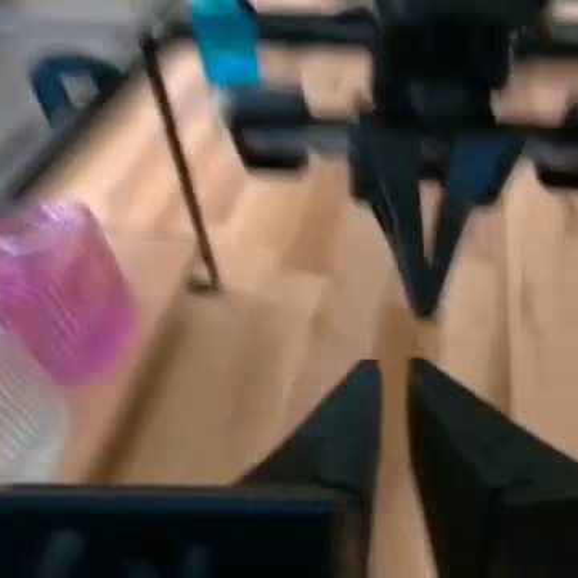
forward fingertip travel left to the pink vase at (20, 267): 122 mm
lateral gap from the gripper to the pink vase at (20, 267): Left: 157 mm
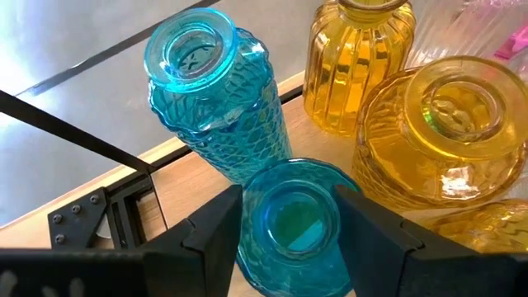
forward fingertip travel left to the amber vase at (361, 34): 43 mm
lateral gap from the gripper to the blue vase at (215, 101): Left: 29 mm
